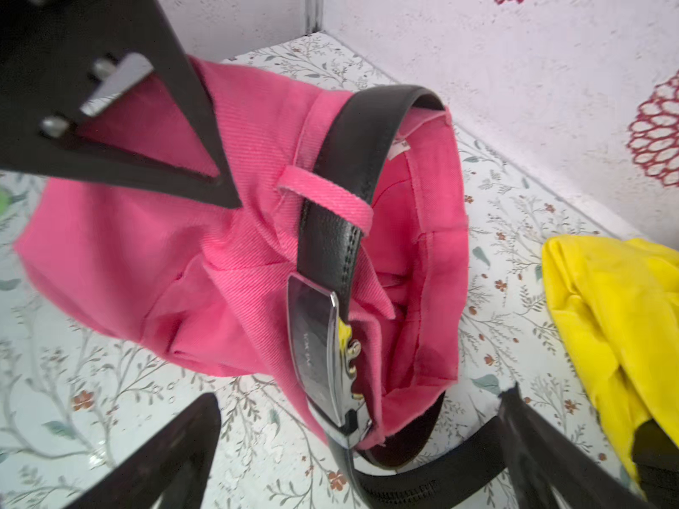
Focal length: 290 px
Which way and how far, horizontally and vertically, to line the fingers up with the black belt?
Right 6.8 centimetres, then down 19.9 centimetres.

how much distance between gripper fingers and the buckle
Approximately 3.5 centimetres.

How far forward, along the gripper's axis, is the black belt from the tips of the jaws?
Approximately 7.7 centimetres.

